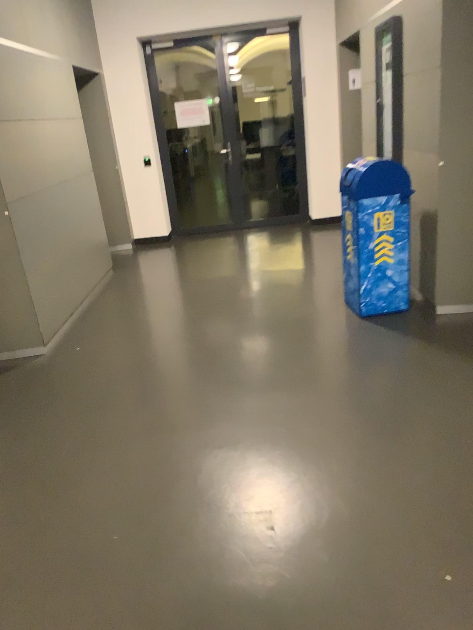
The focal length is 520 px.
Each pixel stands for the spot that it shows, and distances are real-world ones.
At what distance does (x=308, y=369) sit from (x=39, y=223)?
223cm

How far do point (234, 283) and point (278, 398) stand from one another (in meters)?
2.09

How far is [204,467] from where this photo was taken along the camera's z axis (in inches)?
91.1

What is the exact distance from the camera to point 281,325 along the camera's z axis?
3734 millimetres

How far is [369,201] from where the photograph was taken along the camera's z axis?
3.43 m

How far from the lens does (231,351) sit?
3.40m

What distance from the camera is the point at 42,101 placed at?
4.07 meters

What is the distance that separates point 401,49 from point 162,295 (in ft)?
8.85

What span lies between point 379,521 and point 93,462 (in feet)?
4.31

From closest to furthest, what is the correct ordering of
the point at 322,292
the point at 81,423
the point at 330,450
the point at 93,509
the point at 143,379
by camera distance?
the point at 93,509 → the point at 330,450 → the point at 81,423 → the point at 143,379 → the point at 322,292

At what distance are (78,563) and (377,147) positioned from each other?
162 inches

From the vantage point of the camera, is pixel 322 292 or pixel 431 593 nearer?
pixel 431 593

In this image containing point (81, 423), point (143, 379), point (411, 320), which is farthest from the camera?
point (411, 320)

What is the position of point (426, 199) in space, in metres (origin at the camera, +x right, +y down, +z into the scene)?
(1.27, -0.72, 3.46)

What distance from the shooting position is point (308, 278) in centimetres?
461

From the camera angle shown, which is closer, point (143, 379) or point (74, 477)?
point (74, 477)

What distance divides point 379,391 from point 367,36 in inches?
140

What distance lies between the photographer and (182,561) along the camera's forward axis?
184 cm

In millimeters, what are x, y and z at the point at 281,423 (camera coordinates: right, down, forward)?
(225, 570, 2576)

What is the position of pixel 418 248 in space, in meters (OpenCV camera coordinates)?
(1.32, -0.43, 3.75)

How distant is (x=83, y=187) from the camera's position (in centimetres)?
490

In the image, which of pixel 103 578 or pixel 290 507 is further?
pixel 290 507

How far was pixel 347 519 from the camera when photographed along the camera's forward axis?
1.93m
